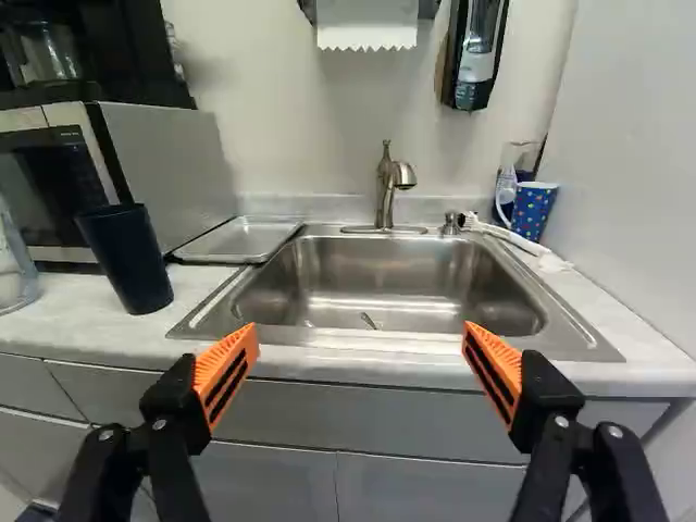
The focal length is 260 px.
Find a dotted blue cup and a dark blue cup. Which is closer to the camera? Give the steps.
Dotted blue cup: pixel (533, 210), depth ~ 63.6 cm
Dark blue cup: pixel (125, 259), depth ~ 38.3 cm
Comparison: 38.3 < 63.6
Closer: dark blue cup
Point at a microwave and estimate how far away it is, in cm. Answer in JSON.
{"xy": [164, 164], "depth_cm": 55.0}
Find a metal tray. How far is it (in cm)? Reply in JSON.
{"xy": [237, 238], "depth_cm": 72.6}
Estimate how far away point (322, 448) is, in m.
0.41
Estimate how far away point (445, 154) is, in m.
0.77
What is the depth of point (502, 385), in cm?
12.9
